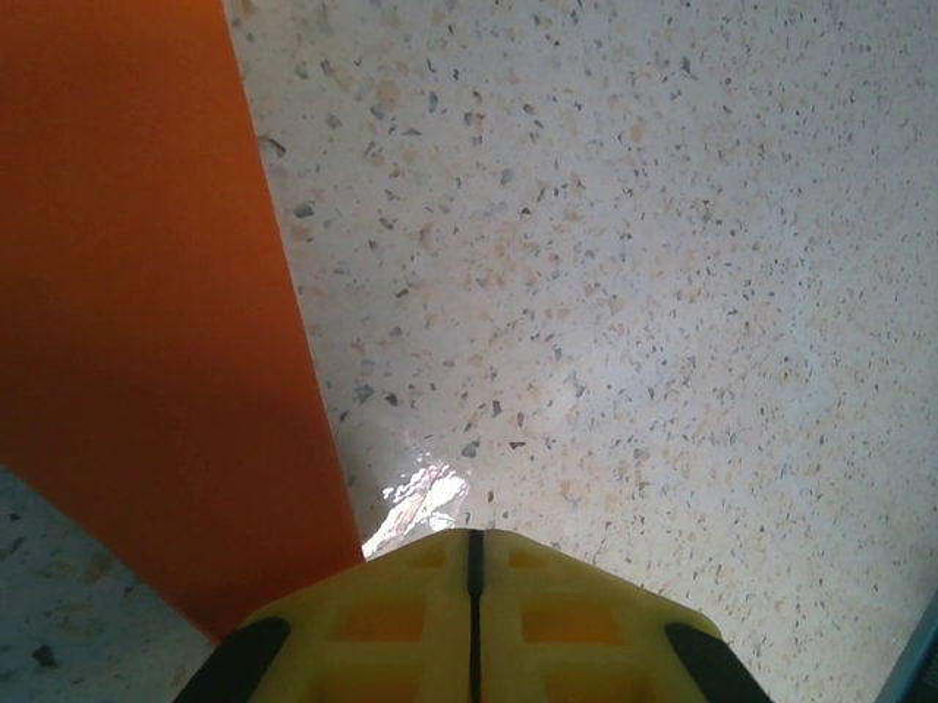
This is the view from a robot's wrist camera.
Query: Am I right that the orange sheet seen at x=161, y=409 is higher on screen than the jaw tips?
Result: yes
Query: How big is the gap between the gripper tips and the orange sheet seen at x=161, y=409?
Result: 5.3cm
